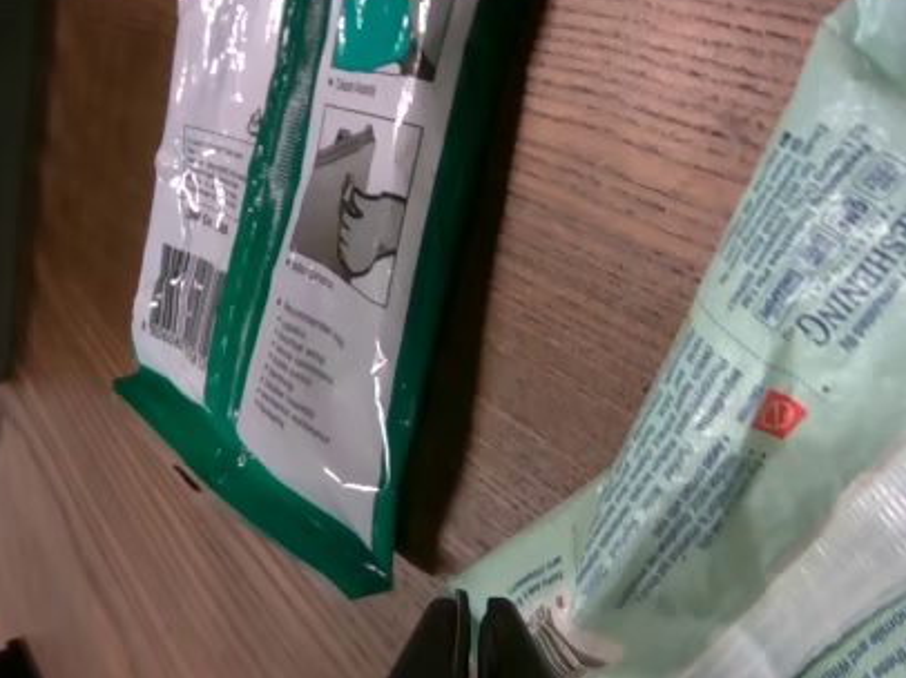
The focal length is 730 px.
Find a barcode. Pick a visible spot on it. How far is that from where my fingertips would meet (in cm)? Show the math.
Where the fingertips would meet: pixel (471, 632), depth ≈ 9.5 cm
Barcode: pixel (190, 282), depth ≈ 22.5 cm
Ahead = object depth − fingertip depth = 22.5 − 9.5 = 13.0 cm
Right of the fingertips ≈ -8.7 cm
Down from the fingertips ≈ -6.1 cm
Distance = √(ahead² + right² + down²) = √(13.0² + (-8.7)² + (-6.1)²) = 16.8 cm
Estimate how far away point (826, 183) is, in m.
0.077
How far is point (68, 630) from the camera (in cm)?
36.0
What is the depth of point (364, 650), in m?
0.197
